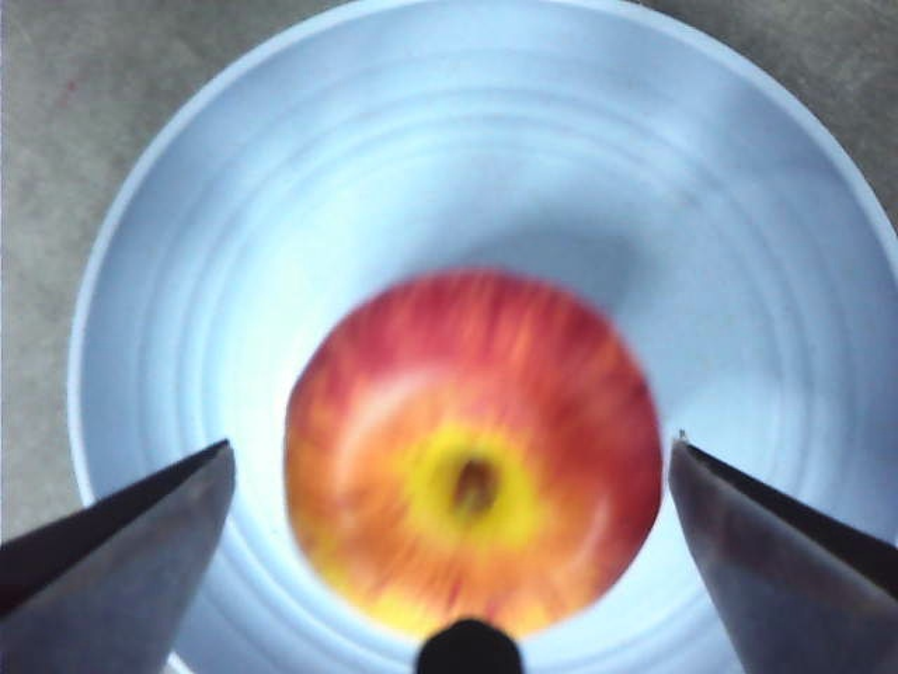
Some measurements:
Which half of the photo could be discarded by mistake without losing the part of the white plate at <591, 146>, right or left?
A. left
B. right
A
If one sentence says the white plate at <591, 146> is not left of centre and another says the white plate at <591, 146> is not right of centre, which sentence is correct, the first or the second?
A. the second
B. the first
B
